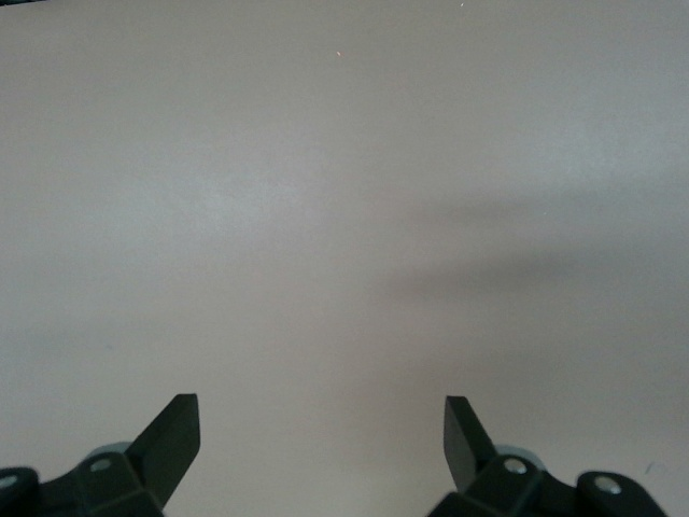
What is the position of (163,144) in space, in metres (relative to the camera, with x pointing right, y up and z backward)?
(-0.240, 0.155, -0.540)

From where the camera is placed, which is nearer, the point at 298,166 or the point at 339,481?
the point at 298,166

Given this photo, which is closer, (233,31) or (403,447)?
(233,31)

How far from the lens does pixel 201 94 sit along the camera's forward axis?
52.8 centimetres

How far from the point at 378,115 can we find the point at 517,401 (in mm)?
416

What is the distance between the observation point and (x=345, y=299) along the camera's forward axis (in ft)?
1.815

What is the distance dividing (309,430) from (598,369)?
1.298 feet

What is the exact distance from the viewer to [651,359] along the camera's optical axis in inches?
21.18

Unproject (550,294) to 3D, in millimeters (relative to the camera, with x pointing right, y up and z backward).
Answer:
(260, -39, -533)

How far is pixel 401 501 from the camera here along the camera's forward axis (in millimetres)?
590

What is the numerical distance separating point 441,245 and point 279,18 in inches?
13.66

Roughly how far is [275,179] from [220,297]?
0.577ft

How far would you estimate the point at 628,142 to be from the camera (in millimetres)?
498

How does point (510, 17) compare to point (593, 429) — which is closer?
point (510, 17)

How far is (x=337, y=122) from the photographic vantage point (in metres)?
0.521

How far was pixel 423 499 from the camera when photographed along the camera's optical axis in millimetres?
619

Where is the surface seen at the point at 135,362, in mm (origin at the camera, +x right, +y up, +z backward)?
(-300, -139, -586)

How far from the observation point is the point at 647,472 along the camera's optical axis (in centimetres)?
58.9

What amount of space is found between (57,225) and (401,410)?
1.749 feet

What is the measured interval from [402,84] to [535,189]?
0.685 feet

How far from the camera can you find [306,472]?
0.593 m
